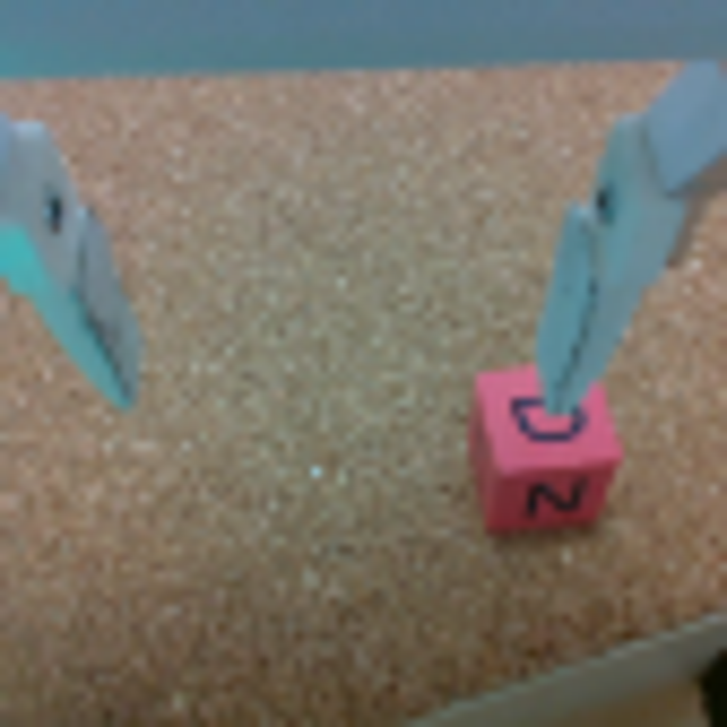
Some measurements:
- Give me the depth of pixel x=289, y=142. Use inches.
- 14.8 inches
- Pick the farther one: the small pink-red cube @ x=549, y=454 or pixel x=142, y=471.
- Pixel x=142, y=471
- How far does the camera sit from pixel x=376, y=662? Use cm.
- 24.9 centimeters
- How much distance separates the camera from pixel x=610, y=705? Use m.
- 0.240 meters
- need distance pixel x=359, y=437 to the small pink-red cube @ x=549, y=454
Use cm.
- 6.9 centimeters
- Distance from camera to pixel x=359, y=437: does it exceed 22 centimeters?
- Yes
